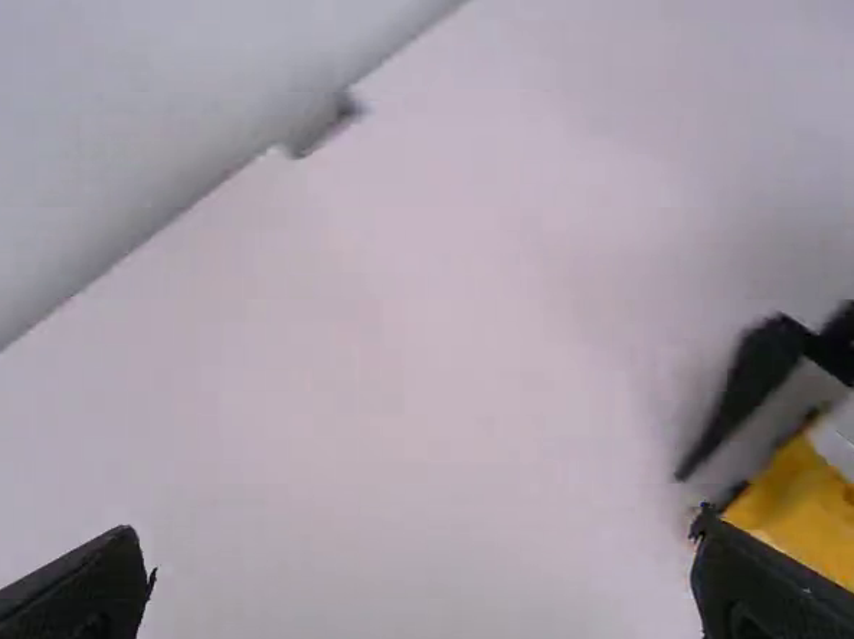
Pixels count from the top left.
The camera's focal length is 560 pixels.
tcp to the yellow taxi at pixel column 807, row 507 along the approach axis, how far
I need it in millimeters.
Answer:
Approx. 98 mm
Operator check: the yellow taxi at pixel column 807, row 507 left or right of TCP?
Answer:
Right
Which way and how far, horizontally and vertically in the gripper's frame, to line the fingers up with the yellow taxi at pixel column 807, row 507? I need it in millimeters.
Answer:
Right 151 mm and down 77 mm
